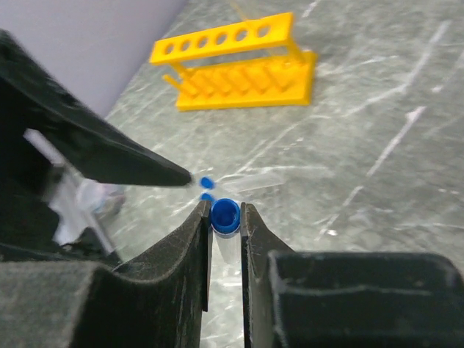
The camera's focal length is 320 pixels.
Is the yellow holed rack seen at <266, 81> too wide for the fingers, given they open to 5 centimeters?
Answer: Yep.
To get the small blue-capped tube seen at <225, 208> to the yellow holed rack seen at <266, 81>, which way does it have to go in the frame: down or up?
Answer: Up.
